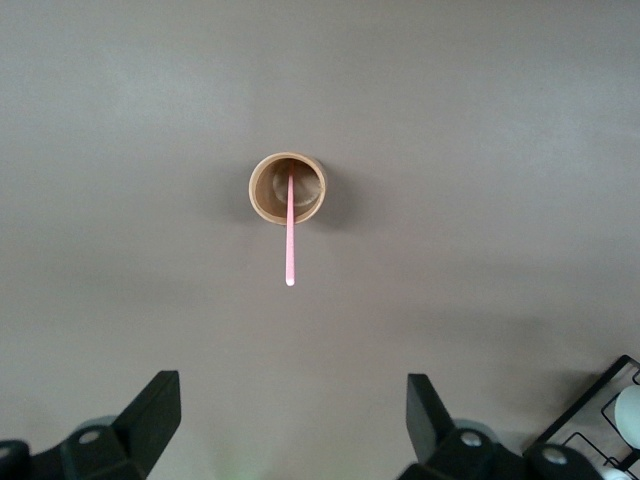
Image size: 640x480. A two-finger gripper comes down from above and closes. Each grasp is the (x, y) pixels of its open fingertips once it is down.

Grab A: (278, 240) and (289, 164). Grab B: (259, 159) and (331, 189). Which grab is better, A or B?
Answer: B

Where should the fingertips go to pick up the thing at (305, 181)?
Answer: [[247, 189], [320, 216]]

